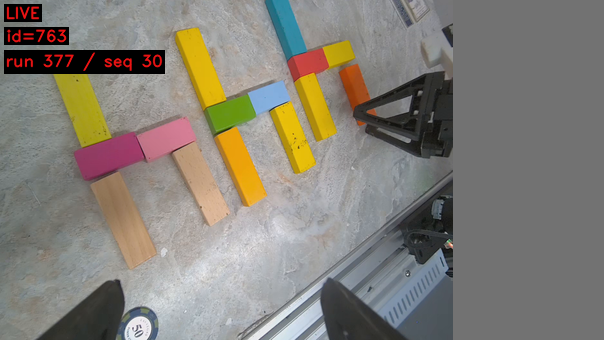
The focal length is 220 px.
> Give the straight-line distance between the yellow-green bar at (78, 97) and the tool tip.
22.5 cm.
